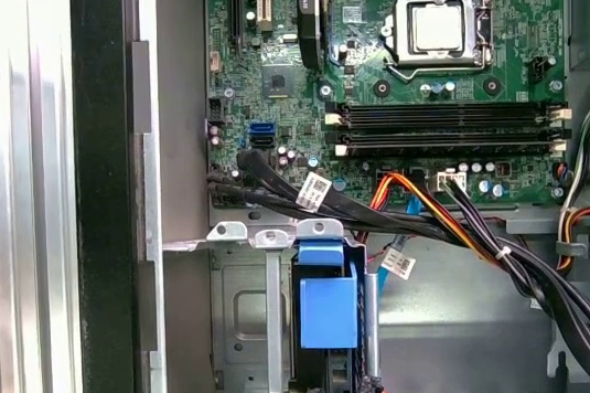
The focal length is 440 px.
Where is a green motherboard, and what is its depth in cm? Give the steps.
Pixel: (260, 78)
Edge pixels: (210, 86), (564, 86)
Apparent span = 564 - 210 = 354 px
Real span ≈ 24.1 cm
Distance from the camera = focal length * real span / apparent span = 440 * 24.1 / 354 = 30.0 cm
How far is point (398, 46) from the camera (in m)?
0.293
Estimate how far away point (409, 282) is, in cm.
31.8
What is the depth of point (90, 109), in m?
0.144
